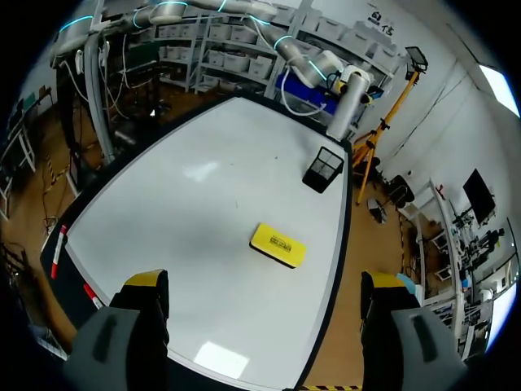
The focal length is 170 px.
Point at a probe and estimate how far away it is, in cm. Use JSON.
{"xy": [341, 114], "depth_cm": 34.7}
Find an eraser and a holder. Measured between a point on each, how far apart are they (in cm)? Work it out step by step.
Eraser: at (277, 245), depth ≈ 32.2 cm
Holder: at (323, 170), depth ≈ 43.3 cm
Offset in the image plane ≈ 21.1 cm
Depth offset = 43.3 − 32.2 = 11.1 cm
Total distance = √(offset in the image plane² + depth offset²) = √(21.1² + 11.1²) = 23.8 cm
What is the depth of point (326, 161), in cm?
45.7
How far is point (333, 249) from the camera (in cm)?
38.4
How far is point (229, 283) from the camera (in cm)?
28.0
